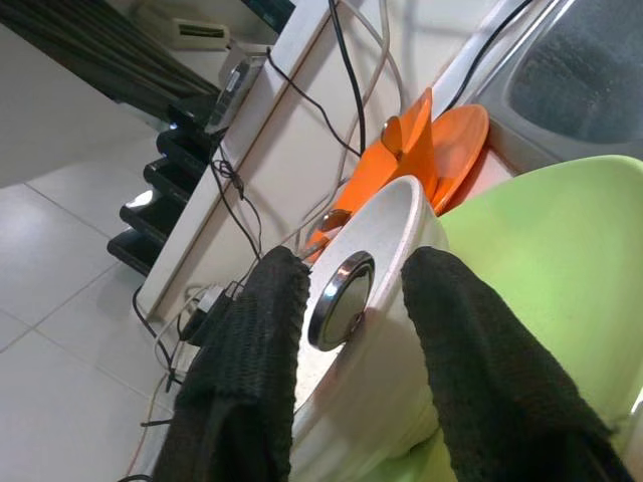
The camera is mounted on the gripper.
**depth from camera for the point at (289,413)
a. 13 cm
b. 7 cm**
b

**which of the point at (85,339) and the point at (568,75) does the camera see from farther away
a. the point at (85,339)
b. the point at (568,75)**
a

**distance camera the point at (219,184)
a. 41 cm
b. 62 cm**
b

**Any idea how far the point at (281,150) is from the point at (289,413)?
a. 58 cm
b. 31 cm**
a

